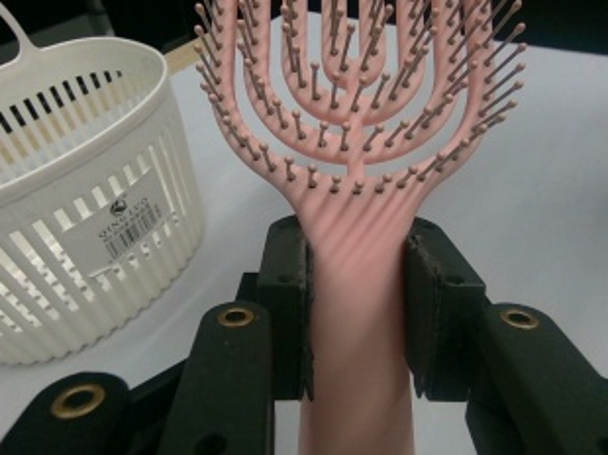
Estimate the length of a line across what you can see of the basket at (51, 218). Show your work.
Physical size ≈ 16.7 cm
Opposite edges: (50, 48), (50, 357)
Size in pixels = 357 − 48 = 309 px
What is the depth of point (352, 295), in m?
0.086
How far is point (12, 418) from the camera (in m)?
0.190
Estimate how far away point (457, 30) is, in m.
0.089
